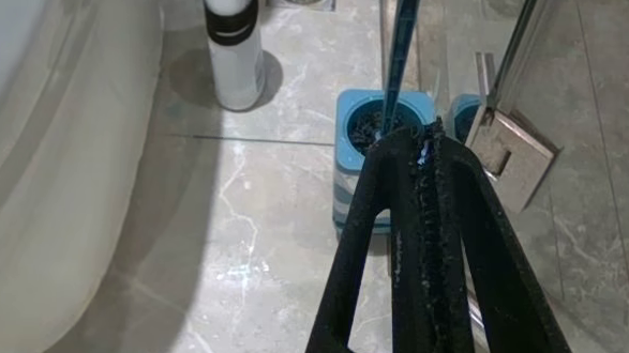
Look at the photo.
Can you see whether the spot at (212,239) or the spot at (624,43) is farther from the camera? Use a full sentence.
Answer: From the camera's viewpoint, the farther of the spot at (212,239) and the spot at (624,43) is the spot at (212,239).
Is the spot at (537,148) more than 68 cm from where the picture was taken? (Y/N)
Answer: N
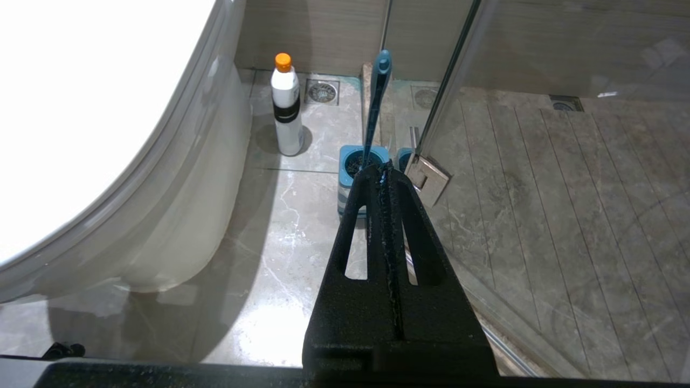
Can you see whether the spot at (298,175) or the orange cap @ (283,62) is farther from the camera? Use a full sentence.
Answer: From the camera's viewpoint, the farther of the spot at (298,175) and the orange cap @ (283,62) is the spot at (298,175).
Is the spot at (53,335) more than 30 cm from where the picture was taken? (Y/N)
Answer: Y
